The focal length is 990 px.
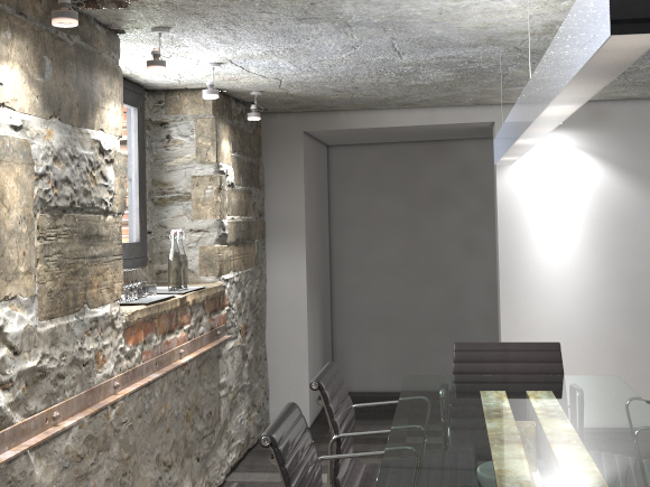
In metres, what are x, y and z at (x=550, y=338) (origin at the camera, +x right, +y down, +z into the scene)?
(1.48, 0.62, 6.60)

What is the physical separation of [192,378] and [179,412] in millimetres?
234

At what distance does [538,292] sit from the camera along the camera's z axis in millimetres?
6598

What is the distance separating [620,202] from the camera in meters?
6.52

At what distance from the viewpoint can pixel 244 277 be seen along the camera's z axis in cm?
612

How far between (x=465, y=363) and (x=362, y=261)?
3.65 metres

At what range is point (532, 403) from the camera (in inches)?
146

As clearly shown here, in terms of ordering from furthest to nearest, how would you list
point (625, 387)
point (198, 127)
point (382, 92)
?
point (382, 92), point (198, 127), point (625, 387)

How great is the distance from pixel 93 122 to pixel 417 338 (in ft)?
16.3

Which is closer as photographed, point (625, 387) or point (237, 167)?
point (625, 387)

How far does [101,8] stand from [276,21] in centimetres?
66

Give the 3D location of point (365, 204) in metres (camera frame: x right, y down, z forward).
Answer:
(0.33, -0.32, 8.09)

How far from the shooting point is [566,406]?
364 cm

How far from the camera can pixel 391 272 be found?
808cm

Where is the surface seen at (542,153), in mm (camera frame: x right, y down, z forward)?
(1442, -594, 6572)

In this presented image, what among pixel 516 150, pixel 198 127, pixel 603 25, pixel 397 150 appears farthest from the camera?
pixel 397 150

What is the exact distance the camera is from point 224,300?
5.50m

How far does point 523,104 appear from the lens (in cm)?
263

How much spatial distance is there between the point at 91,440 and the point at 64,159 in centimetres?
98

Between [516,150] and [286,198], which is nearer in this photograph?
[516,150]

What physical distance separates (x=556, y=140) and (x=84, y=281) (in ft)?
13.1

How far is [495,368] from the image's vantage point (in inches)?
176
